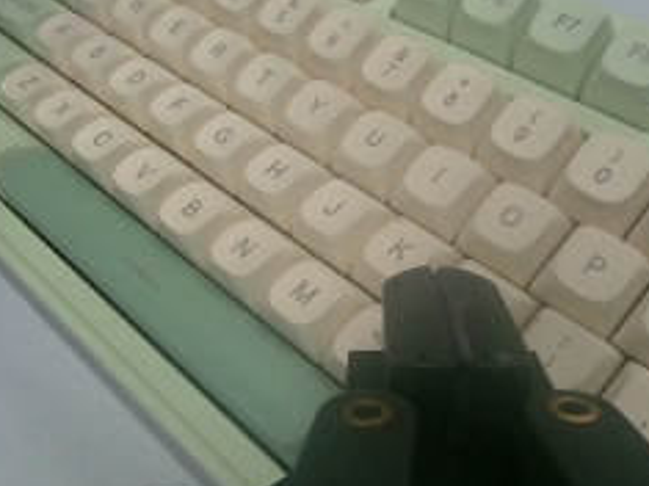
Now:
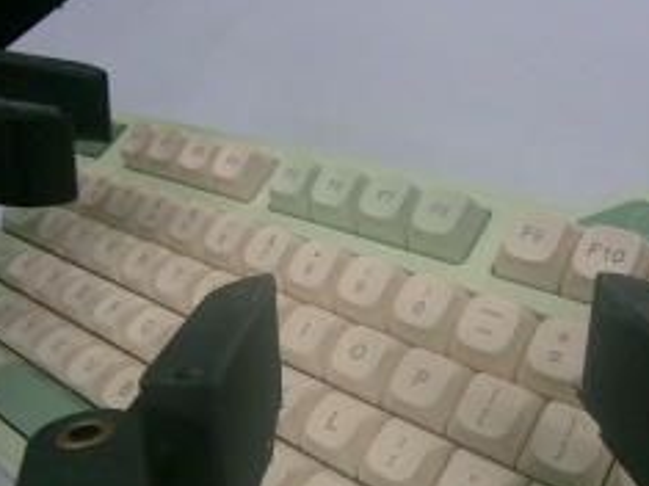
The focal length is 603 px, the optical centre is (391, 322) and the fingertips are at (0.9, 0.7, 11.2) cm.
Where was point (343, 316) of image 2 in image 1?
[486, 166]
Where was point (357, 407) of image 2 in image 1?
[502, 286]
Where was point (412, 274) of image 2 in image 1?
[589, 133]
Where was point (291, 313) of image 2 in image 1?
[421, 152]
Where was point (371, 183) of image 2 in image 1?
[545, 5]
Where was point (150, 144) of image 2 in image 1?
out of view
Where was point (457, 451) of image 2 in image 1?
[628, 364]
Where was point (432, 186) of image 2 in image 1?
[625, 21]
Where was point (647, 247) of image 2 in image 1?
out of view
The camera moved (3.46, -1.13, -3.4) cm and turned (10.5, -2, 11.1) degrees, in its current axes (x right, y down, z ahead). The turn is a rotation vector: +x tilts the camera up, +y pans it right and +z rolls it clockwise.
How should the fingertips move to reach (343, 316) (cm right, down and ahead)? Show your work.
In image 1: (486, 166)
Lens distortion: small
Corrected for the turn = (486, 166) rotated by (-10.5, 2, -11.1) degrees = (484, 262)
Shift in x = 484 - 343 = 141 px
Pixels from centre = 484 - 391 = 93 px
Depth = (focal length * move right - pixels from centre * move ahead) / shift = (603 * 3.46 - 93 * (-3.4)) / 141 = (2086.38 - (-316.2)) / 141 = 2402.58 / 141 = 17.0 cm
Right of the camera = (x - centre x) * depth / focal length = (343 - 391) * 17.0 / 603 = -1.4 cm
Down from the camera = (y - centre y) * depth / focal length = (316 - 322) * 17.0 / 603 = -0.2 cm
From the fingertips = (right, down, depth) - fingertips = (-1.4, -0.2, 17.0) - (0.9, 0.7, 11.2) = (-2.3, -0.9, 5.8) cm
Would closing now pinch that exact spot? no
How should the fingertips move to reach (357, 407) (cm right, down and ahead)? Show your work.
In image 1: (502, 286)
Lens distortion: small
Corrected for the turn = (502, 286) rotated by (-10.5, 2, -11.1) degrees = (526, 373)
Shift in x = 526 - 357 = 169 px
Pixels from centre = 526 - 391 = 135 px
Depth = (focal length * move right - pixels from centre * move ahead) / shift = (603 * 3.46 - 135 * (-3.4)) / 169 = (2086.38 - (-459)) / 169 = 2545.38 / 169 = 15.1 cm
Right of the camera = (x - centre x) * depth / focal length = (357 - 391) * 15.1 / 603 = -0.9 cm
Down from the camera = (y - centre y) * depth / focal length = (407 - 322) * 15.1 / 603 = 2.1 cm
From the fingertips = (right, down, depth) - fingertips = (-0.9, 2.1, 15.1) - (0.9, 0.7, 11.2) = (-1.8, 1.4, 3.9) cm
Would closing now pinch that exact spot? no
